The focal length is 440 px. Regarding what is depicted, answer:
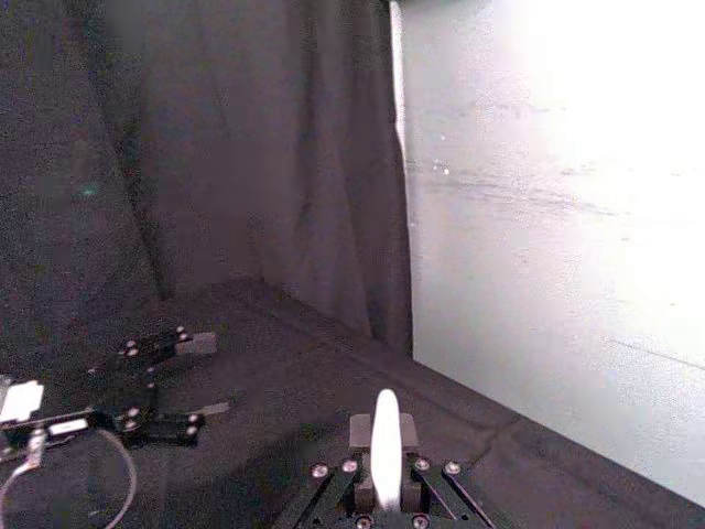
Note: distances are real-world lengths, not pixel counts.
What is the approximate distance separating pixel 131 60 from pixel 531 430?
74.3cm

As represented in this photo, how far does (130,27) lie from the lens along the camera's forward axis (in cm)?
65.2

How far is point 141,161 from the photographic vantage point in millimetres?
718

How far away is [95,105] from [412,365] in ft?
1.985

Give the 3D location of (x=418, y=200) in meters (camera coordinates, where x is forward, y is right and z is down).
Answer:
(0.877, 0.133, -0.131)

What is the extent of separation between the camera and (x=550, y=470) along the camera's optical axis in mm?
369

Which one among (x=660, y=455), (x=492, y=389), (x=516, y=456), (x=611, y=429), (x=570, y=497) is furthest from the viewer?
(x=492, y=389)

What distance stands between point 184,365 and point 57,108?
16.54 inches

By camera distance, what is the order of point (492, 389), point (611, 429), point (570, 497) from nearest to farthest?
point (570, 497)
point (611, 429)
point (492, 389)

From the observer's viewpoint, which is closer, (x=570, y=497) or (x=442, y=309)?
(x=570, y=497)

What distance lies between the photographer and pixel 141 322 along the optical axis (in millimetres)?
724

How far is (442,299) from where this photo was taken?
2.957 feet

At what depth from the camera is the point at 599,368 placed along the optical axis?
685 mm

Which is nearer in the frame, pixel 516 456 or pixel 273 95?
pixel 516 456

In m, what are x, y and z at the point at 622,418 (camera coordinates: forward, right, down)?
(0.680, 0.429, 0.243)

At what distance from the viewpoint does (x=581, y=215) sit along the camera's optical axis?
638mm

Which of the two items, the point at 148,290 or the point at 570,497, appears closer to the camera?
the point at 570,497

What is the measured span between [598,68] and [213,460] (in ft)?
2.166

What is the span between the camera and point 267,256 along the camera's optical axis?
88.3 cm

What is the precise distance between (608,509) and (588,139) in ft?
1.548

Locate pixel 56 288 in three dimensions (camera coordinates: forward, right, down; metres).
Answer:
(0.693, -0.476, 0.037)

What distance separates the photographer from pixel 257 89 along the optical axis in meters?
0.759

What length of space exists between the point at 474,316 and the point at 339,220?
0.330 metres
